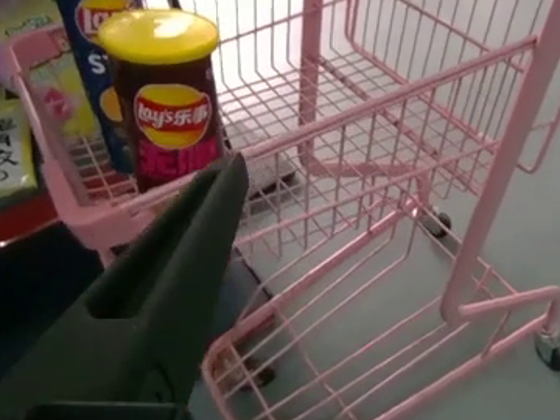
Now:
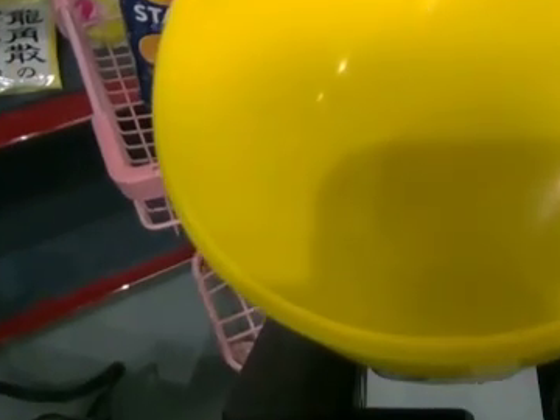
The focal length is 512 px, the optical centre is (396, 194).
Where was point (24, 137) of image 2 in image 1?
[3, 244]
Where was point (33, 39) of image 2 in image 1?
[5, 144]
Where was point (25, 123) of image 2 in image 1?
[4, 228]
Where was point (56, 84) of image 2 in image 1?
[30, 183]
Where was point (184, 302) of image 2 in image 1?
[199, 416]
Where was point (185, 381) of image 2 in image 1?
out of view
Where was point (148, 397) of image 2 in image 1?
out of view
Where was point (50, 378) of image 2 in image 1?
out of view
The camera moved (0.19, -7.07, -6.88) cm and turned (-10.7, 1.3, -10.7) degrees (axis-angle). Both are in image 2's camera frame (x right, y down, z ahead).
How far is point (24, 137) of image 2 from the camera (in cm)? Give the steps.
Match in image 1: (3, 244)
Lens distortion: small
Without the rotation = (3, 244) rotated by (10.7, -1.3, 10.7) degrees = (-14, 71)
Parallax in y = 71 - 137 = -66 px
Pixels from centre = 71 - 194 = -123 px
Depth = (focal length × move down - pixels from centre × move ahead) / parallax = (512 × (-7.07) - (-123) × (-6.88)) / (-66) = (-3619.84 - 846.24) / (-66) = -4466.08 / (-66) = 67.7 cm
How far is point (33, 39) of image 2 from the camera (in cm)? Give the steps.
Match in image 1: (5, 144)
Lens distortion: small
Without the rotation = (5, 144) rotated by (10.7, -1.3, 10.7) degrees = (-8, -36)
Parallax in y = -36 - 39 = -75 px
Pixels from centre = -36 - 194 = -230 px
Depth = (focal length × move down - pixels from centre × move ahead) / parallax = (512 × (-7.07) - (-230) × (-6.88)) / (-75) = (-3619.84 - 1582.4) / (-75) = -5202.24 / (-75) = 69.4 cm
